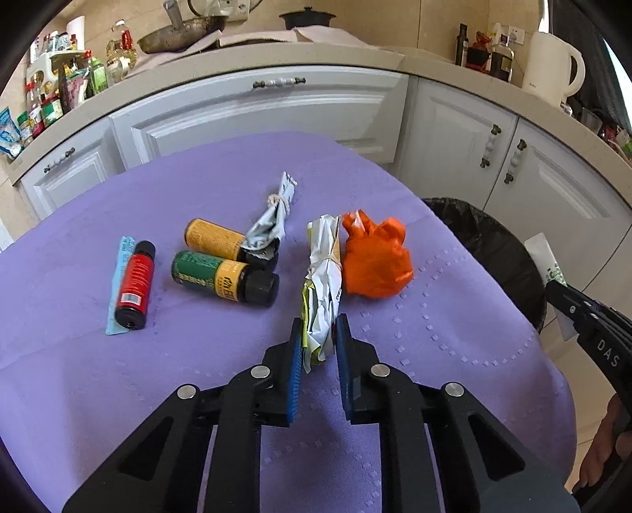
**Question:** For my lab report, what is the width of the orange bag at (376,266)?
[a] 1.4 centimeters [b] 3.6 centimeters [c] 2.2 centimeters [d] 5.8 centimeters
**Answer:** [b] 3.6 centimeters

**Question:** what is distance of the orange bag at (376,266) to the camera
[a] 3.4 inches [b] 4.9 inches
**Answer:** [b] 4.9 inches

